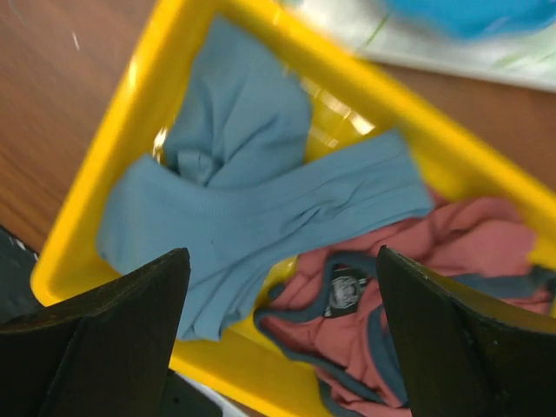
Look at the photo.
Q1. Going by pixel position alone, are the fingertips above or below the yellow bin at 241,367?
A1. above

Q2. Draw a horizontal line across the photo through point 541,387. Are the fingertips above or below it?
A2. above

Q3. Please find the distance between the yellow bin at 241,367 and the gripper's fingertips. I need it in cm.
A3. 17.1

